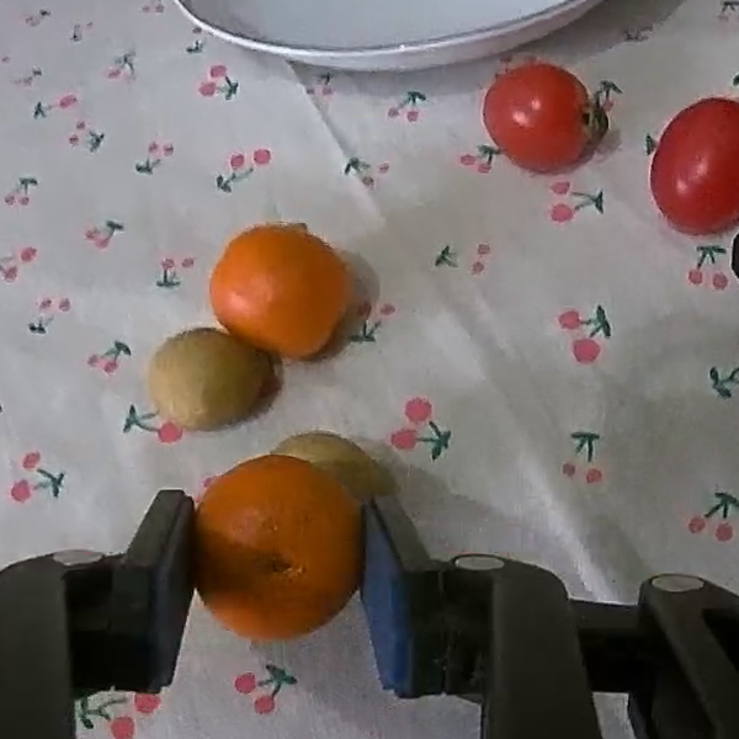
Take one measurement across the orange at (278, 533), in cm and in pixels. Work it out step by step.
True size ≈ 3.1 cm
Opposite edges: (278, 455), (278, 641)
Size in the image = 641 - 455 = 186 px
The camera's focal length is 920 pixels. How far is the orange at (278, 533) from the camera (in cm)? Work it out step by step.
Depth = focal length · true size / size in the image = 920 · 3.1 / 186 = 15.3 cm
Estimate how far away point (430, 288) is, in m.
0.227
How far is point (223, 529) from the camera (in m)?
0.142
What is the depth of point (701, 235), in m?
0.208
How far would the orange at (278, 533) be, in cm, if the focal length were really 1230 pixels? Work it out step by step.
Depth = focal length · true size / size in the image = 1230 · 3.1 / 186 = 20.5 cm
